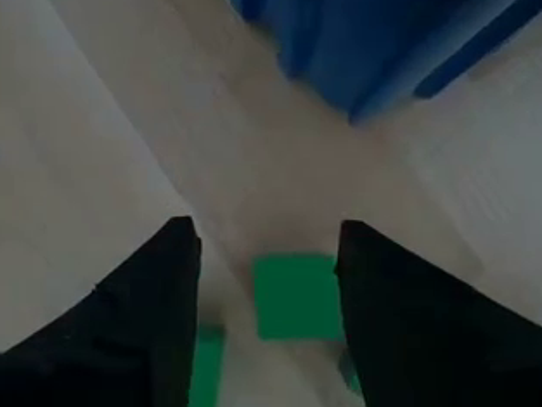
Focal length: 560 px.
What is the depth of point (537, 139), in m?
0.23
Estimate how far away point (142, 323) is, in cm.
6.6
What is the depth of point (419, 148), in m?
0.23
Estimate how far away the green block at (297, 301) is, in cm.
19.6
